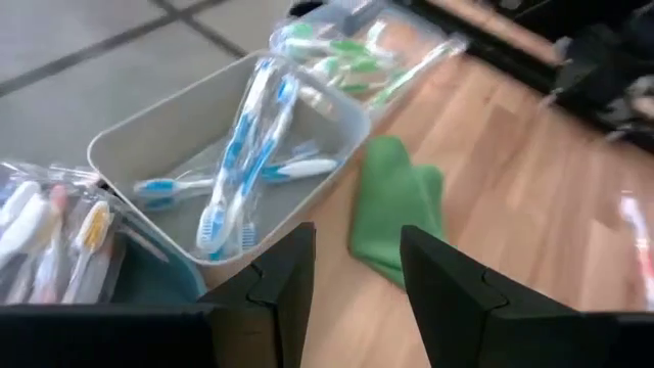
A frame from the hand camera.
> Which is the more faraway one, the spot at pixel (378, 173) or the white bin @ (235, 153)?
The spot at pixel (378, 173) is farther.
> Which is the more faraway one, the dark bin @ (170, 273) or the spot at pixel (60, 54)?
The spot at pixel (60, 54) is farther.
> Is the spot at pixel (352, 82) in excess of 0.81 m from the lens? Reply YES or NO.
NO
